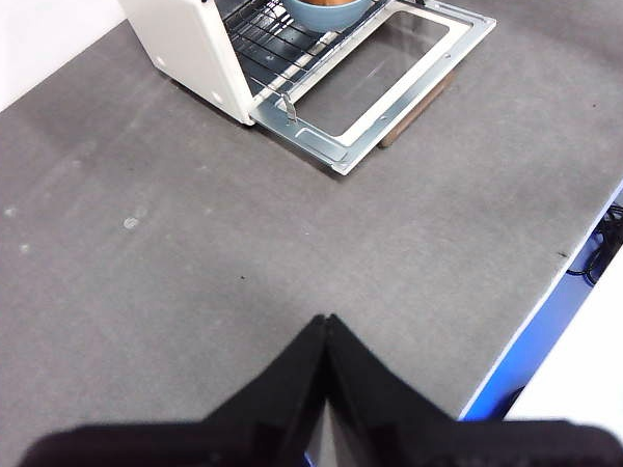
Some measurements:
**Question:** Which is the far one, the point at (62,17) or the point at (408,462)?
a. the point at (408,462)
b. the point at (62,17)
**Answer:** b

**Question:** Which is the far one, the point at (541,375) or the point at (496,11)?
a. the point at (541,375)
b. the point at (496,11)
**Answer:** b

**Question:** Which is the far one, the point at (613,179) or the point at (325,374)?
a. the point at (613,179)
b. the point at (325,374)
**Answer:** a

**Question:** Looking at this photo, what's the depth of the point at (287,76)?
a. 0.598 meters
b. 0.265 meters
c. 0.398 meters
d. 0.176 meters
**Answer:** a

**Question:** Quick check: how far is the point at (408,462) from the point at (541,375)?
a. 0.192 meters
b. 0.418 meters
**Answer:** b

